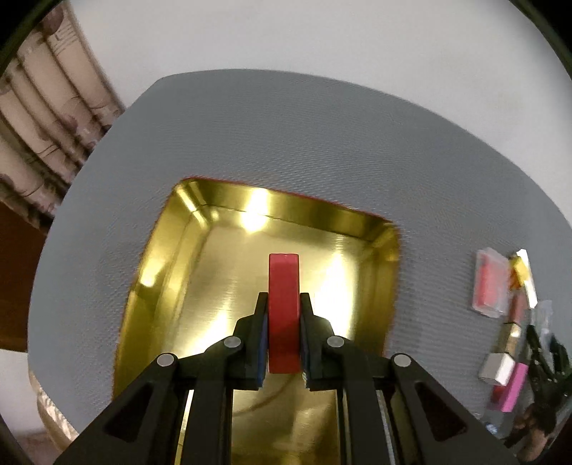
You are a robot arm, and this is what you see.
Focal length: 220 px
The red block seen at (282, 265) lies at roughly 111 mm from the camera.
